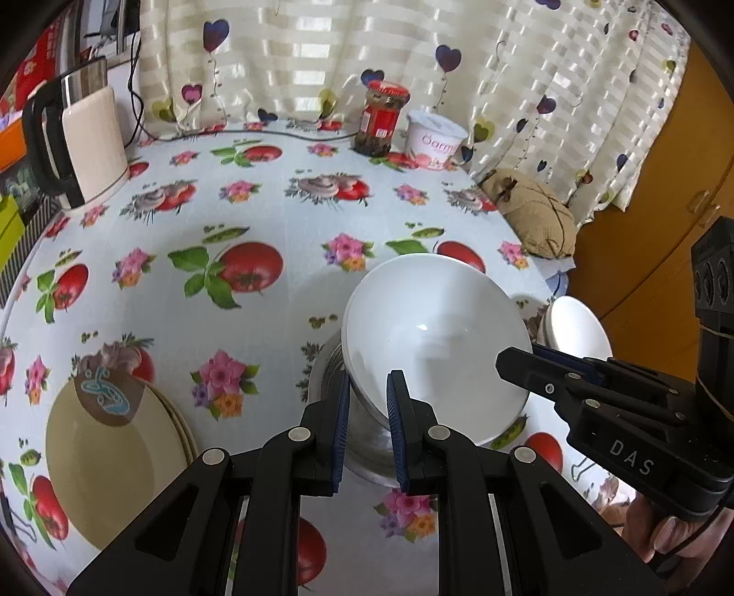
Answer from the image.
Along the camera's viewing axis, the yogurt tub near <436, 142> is 16 inches out.
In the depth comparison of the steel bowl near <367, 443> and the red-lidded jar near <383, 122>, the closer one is the steel bowl.
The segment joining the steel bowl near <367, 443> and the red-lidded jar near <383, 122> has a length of 17 inches.
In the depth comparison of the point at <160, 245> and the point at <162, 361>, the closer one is the point at <162, 361>.
